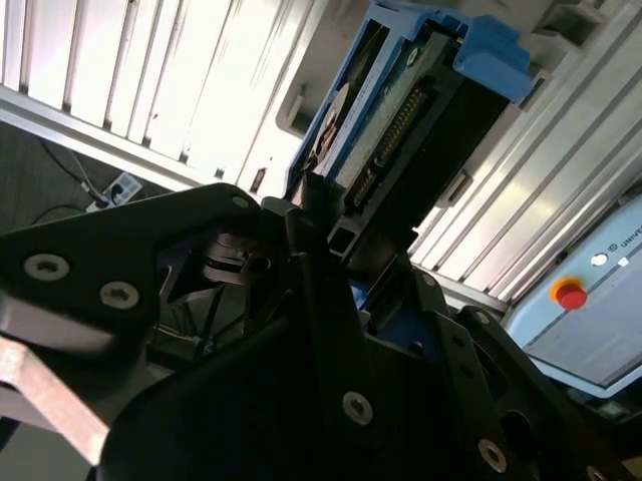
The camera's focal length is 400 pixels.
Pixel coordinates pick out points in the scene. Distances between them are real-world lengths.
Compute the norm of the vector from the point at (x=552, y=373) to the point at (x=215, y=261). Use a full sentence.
The real-world distance between the point at (x=552, y=373) and the point at (x=215, y=261) is approximately 58.9cm.
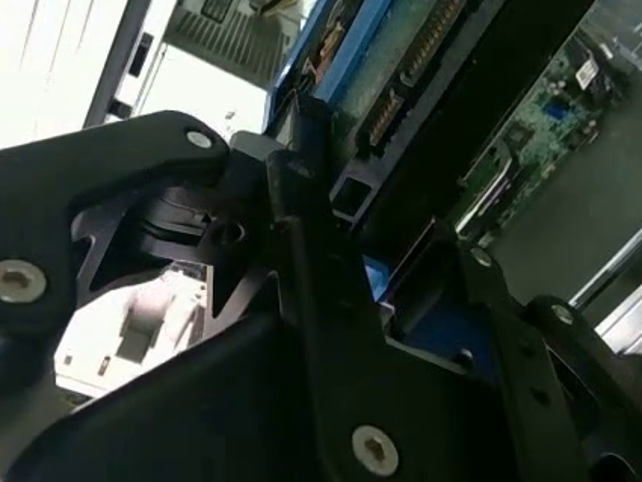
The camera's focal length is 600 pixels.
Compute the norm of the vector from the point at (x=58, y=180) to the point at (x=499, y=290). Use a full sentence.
The real-world distance between the point at (x=58, y=180) and the point at (x=499, y=290) is approximately 8.2cm.
